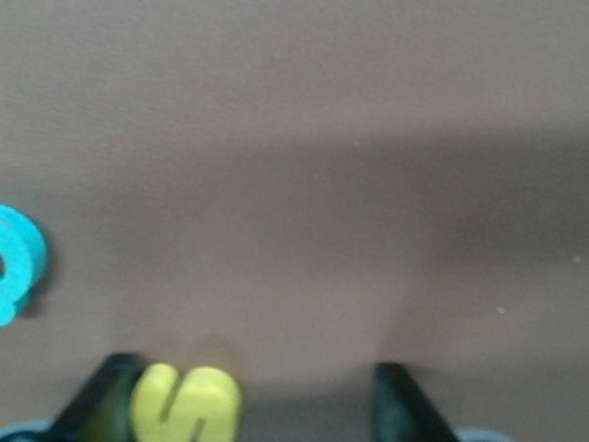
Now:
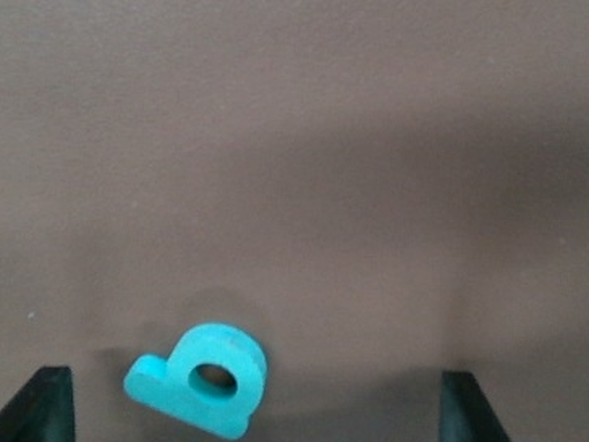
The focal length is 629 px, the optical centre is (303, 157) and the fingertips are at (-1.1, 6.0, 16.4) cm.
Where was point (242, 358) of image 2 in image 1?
[13, 239]
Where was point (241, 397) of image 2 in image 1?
[10, 281]
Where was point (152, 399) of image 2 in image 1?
out of view
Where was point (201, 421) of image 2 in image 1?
out of view
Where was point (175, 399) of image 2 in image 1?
out of view
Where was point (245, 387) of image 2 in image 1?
[13, 270]
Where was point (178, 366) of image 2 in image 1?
out of view
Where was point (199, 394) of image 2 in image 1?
out of view
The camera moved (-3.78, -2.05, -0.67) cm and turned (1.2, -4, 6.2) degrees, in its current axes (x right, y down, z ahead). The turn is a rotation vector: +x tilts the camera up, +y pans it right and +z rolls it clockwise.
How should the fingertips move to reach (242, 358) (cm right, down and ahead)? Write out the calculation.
Match in image 1: (13, 239)
Lens distortion: small
With the camera's turn undone = (13, 239) rotated by (-1.2, 4, -6.2) degrees = (75, 278)
Parallax in x = 75 - 242 = -167 px
Pixels from centre = 75 - 303 = -228 px
Depth = (focal length × move right - pixels from centre × move ahead) / parallax = (629 × (-3.78) - (-228) × (-0.67)) / (-167) = (-2377.62 - 152.76) / (-167) = -2530.38 / (-167) = 15.2 cm
Right of the camera = (x - centre x) × depth / focal length = (242 - 303) × 15.2 / 629 = -1.5 cm
Down from the camera = (y - centre y) × depth / focal length = (358 - 157) × 15.2 / 629 = 4.9 cm
Offset = (right, down, depth) - fingertips = (-1.5, 4.9, 15.2) - (-1.1, 6.0, 16.4) = (-0.4, -1.1, -1.2) cm
Is that point where the fingertips would close? maybe
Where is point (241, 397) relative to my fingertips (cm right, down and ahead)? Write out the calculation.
Match in image 1: (10, 281)
Lens distortion: small
With the camera's turn undone = (10, 281) rotated by (-1.2, 4, -6.2) degrees = (76, 319)
Parallax in x = 76 - 241 = -165 px
Pixels from centre = 76 - 303 = -227 px
Depth = (focal length × move right - pixels from centre × move ahead) / parallax = (629 × (-3.78) - (-227) × (-0.67)) / (-165) = (-2377.62 - 152.09) / (-165) = -2529.71 / (-165) = 15.3 cm
Right of the camera = (x - centre x) × depth / focal length = (241 - 303) × 15.3 / 629 = -1.5 cm
Down from the camera = (y - centre y) × depth / focal length = (397 - 157) × 15.3 / 629 = 5.8 cm
Offset = (right, down, depth) - fingertips = (-1.5, 5.8, 15.3) - (-1.1, 6.0, 16.4) = (-0.4, -0.2, -1.1) cm
Is that point where the fingertips would close? yes
